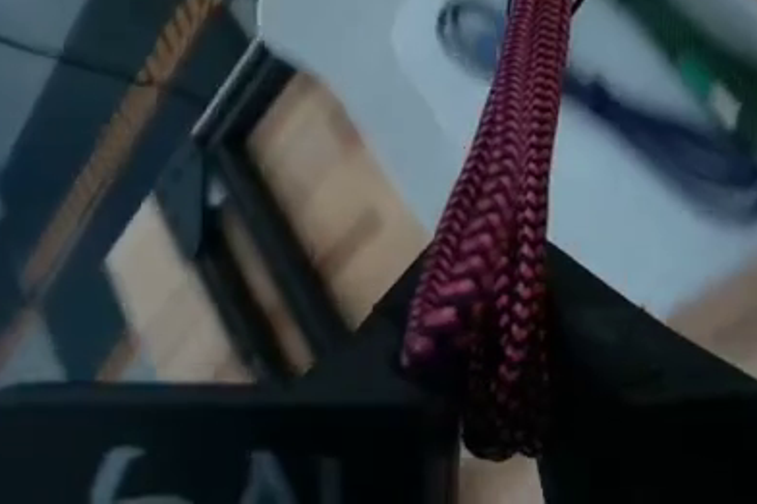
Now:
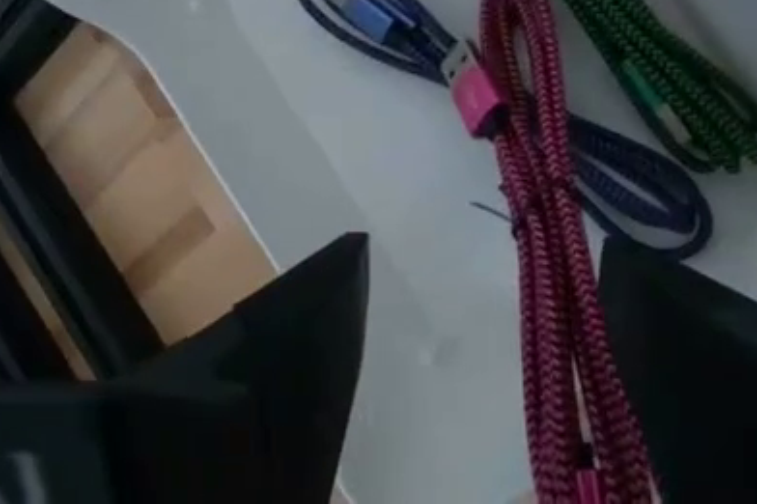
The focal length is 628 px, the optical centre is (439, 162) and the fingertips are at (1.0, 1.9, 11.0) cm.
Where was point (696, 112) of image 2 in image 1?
[747, 81]
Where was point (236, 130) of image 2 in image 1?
[396, 139]
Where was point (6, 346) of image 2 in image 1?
[243, 322]
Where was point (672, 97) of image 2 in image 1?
[727, 72]
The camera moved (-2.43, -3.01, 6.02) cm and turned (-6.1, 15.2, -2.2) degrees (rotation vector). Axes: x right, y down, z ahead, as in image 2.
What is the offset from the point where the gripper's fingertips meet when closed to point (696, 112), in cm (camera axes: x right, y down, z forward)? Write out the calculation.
Same point in image 1: (747, 81)
Lens distortion: small
With the camera's turn undone = (747, 81) rotated by (6.1, -15.2, 2.2) degrees = (567, 30)
Parallax in x = 567 - 696 = -129 px
Pixels from centre = 567 - 439 = 128 px
Depth = (focal length · move right - pixels from centre · move ahead) / parallax = (628 · (-2.43) - 128 · 6.02) / (-129) = (-1526.04 - 770.56) / (-129) = -2296.6 / (-129) = 17.8 cm
Right of the camera = (x - centre x) · depth / focal length = (696 - 439) · 17.8 / 628 = 7.3 cm
Down from the camera = (y - centre y) · depth / focal length = (112 - 162) · 17.8 / 628 = -1.4 cm
Offset = (right, down, depth) - fingertips = (7.3, -1.4, 17.8) - (1.0, 1.9, 11.0) = (6.3, -3.3, 6.8) cm
Is that point where the fingertips would close? no
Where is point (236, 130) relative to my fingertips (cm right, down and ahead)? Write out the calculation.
Same point in image 1: (396, 139)
Lens distortion: small
With the camera's turn undone = (396, 139) rotated by (6.1, -15.2, 2.2) degrees = (222, 63)
Parallax in y = 63 - 130 = -67 px
Pixels from centre = 63 - 162 = -99 px
Depth = (focal length · move down - pixels from centre · move ahead) / parallax = (628 · (-3.01) - (-99) · 6.02) / (-67) = (-1890.28 - (-595.98)) / (-67) = -1294.3 / (-67) = 19.3 cm
Right of the camera = (x - centre x) · depth / focal length = (236 - 439) · 19.3 / 628 = -6.2 cm
Down from the camera = (y - centre y) · depth / focal length = (130 - 162) · 19.3 / 628 = -1.0 cm
Offset = (right, down, depth) - fingertips = (-6.2, -1.0, 19.3) - (1.0, 1.9, 11.0) = (-7.2, -2.9, 8.3) cm
Is that point where the fingertips would close? no
